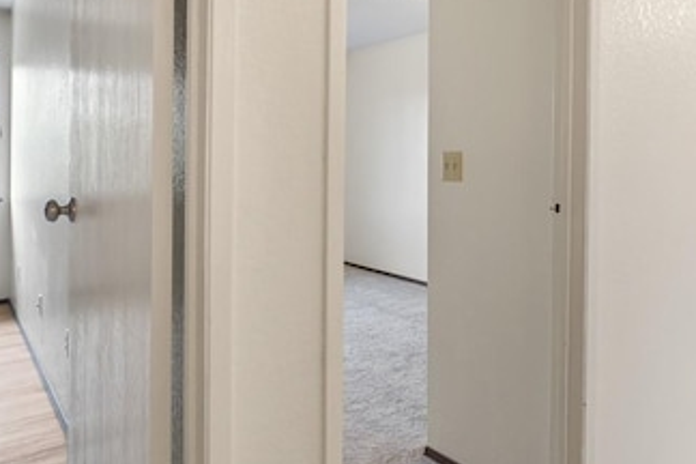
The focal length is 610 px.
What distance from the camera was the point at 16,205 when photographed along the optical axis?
483 cm

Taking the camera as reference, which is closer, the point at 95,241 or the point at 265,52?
the point at 265,52

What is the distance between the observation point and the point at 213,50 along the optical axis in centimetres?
101

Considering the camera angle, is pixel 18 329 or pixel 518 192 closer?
pixel 518 192

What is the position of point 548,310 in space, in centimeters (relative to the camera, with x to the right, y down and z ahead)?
(64, 25, 189)

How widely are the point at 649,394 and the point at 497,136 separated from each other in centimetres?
97

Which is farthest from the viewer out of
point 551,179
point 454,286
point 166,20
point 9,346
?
point 9,346

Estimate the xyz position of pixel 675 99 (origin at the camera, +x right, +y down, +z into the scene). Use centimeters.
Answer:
(107, -43, 181)

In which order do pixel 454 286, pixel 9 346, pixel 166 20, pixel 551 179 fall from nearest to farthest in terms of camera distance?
pixel 166 20 → pixel 551 179 → pixel 454 286 → pixel 9 346

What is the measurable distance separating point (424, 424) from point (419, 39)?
13.0ft

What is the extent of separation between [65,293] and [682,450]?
2135 mm

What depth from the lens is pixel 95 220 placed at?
4.74ft

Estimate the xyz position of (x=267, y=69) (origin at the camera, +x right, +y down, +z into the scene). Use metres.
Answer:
(-0.14, -0.29, 1.07)

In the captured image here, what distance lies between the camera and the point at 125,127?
1211 mm

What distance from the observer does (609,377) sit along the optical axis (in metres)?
1.73

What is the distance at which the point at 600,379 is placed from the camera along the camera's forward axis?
1706 millimetres

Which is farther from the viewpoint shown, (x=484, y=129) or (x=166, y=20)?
(x=484, y=129)

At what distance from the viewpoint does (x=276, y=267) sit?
1.12 meters

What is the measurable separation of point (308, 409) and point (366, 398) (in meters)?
2.01

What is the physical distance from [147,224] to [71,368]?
909mm

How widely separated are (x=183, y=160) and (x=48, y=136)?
1674mm

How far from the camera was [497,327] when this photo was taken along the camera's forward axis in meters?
2.12

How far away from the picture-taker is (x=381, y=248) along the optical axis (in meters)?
6.42
